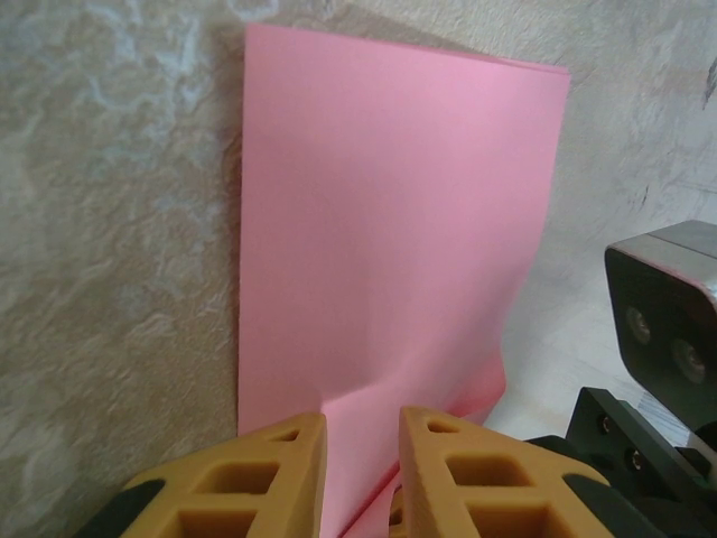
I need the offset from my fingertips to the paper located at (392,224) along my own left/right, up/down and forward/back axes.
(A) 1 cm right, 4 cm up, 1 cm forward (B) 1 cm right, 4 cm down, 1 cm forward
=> (A)
